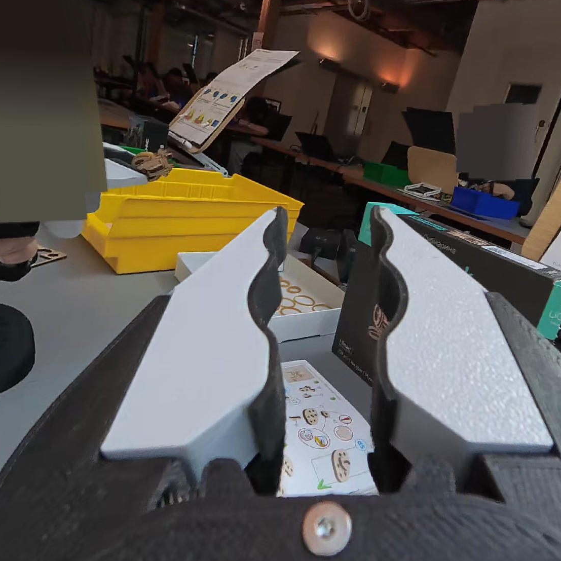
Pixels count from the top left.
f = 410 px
Of the pair the point at [389, 214] and the point at [193, 408], the one farther out is the point at [389, 214].
In camera coordinates, the point at [284, 476] has a depth of 28.3 centimetres.
From where the picture was taken, the open booklet at [322, 432] is about 32.1 centimetres away.
The scene depth at the point at [509, 88] is 431.7 centimetres.
